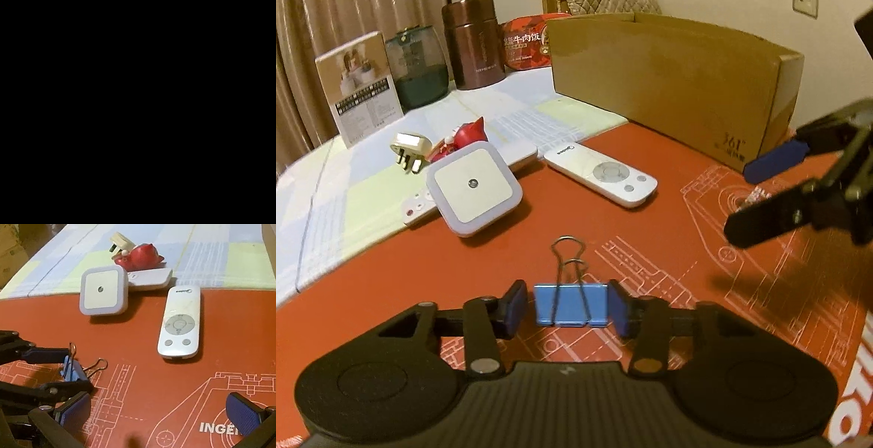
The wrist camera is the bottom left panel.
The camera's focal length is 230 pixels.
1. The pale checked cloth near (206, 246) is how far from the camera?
375 millimeters
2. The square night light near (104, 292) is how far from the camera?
296 millimeters
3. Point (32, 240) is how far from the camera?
1112 millimeters
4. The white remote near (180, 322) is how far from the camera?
250 millimeters
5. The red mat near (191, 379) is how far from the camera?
214 millimeters
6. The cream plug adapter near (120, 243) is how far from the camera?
395 millimeters
